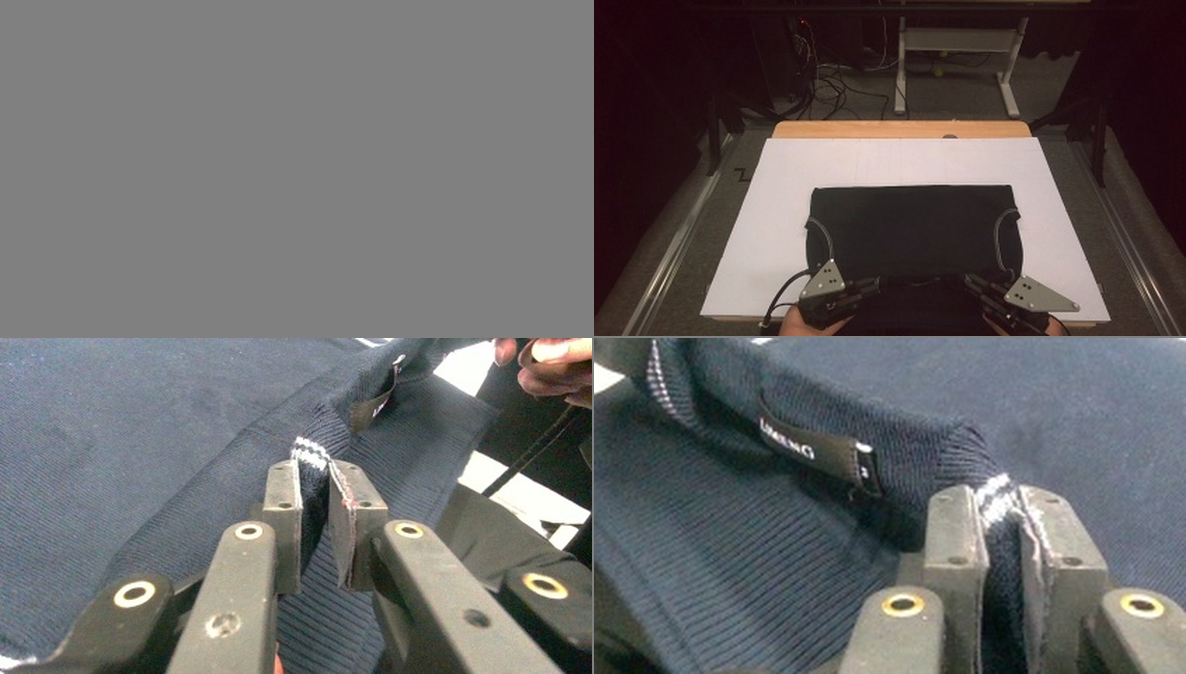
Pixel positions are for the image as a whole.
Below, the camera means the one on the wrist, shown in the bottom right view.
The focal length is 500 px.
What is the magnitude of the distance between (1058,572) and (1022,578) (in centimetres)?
1.9

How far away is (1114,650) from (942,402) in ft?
0.76

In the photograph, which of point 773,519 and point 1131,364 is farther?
point 1131,364

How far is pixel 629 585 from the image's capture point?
0.613ft

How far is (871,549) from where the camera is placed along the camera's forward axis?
18.9 cm

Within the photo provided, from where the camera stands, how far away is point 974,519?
94 mm

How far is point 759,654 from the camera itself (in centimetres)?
16.1

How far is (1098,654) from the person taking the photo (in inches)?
2.81

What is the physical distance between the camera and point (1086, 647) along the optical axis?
76 mm

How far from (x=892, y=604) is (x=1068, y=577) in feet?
0.09

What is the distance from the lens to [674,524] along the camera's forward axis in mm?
212

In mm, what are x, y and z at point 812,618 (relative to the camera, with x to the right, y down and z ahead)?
(-26, 38, 172)

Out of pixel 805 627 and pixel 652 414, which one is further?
pixel 652 414

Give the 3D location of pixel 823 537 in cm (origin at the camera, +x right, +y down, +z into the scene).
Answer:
(-2.5, 1.2, 19.6)

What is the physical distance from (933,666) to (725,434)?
19.1 cm

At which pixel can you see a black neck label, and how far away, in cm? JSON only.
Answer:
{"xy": [816, 453], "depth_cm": 17.4}

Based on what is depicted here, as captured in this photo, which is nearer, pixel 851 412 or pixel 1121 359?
pixel 851 412

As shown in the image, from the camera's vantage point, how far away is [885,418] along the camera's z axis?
15.1 cm
